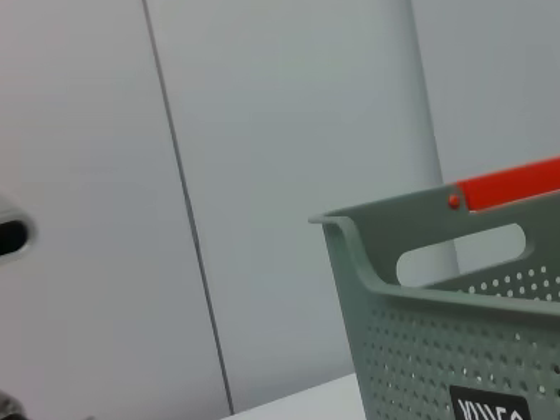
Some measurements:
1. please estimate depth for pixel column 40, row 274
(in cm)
Maybe 82.2 centimeters.
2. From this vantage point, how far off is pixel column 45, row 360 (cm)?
Roughly 82.4 centimeters.
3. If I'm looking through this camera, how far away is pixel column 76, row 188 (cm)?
Pixel column 76, row 188 sits about 83.1 centimeters away.
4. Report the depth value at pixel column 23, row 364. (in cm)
Roughly 81.8 centimeters from the viewpoint.
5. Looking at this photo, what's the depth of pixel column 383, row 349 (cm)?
Maybe 46.8 centimeters.
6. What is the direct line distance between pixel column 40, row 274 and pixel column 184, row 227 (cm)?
My estimate is 13.8 centimeters.
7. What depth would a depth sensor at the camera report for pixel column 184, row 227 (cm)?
The camera is 86.6 centimeters from pixel column 184, row 227.
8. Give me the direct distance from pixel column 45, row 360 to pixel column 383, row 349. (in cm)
Roughly 45.2 centimeters.
